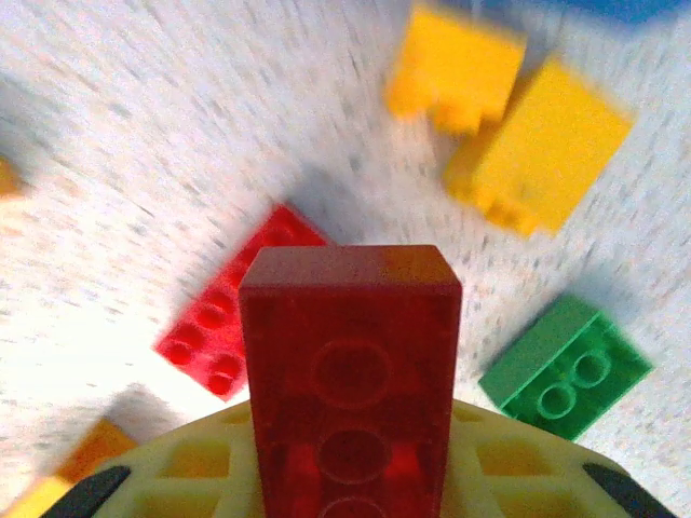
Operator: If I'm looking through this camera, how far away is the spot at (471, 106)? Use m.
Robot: About 0.114 metres from the camera.
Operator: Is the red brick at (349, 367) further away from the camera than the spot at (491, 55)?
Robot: nope
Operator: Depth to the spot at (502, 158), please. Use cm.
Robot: Maybe 11.6 centimetres.
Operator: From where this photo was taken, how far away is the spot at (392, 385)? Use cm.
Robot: Depth: 6.2 centimetres.
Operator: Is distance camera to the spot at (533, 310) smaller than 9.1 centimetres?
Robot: nope
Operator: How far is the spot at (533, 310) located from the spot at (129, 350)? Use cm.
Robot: ~15.3 centimetres
